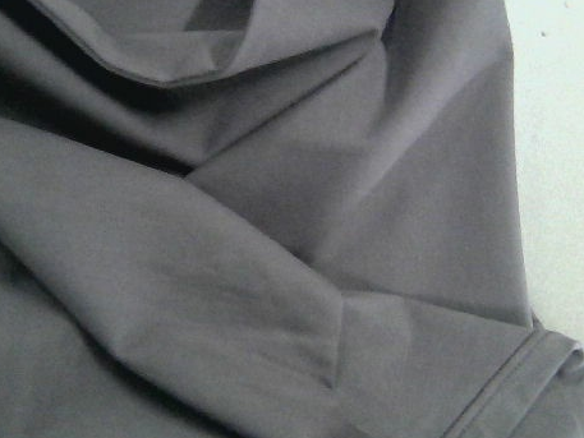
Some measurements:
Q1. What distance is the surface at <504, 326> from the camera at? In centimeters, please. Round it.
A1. About 23 centimeters

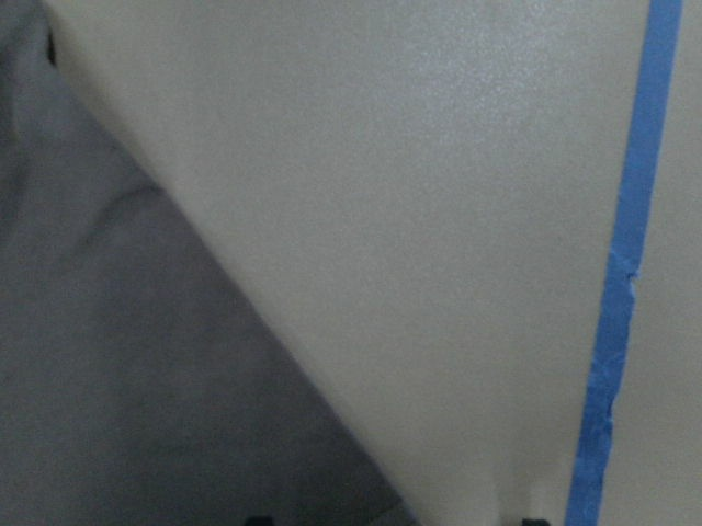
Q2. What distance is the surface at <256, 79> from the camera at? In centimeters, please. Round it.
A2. About 15 centimeters

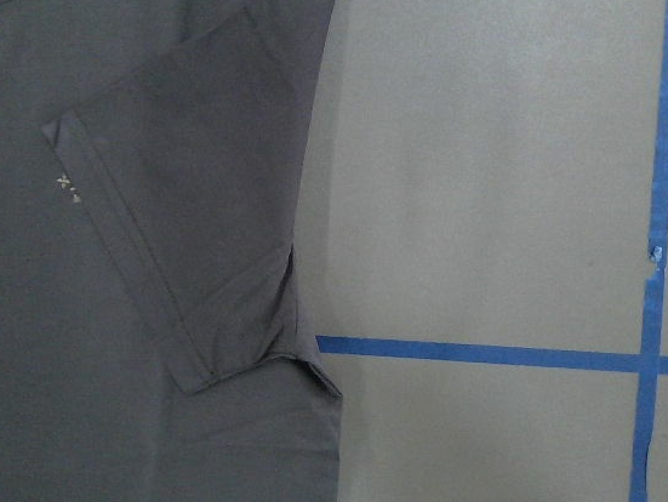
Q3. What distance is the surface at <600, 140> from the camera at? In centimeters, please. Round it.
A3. About 29 centimeters

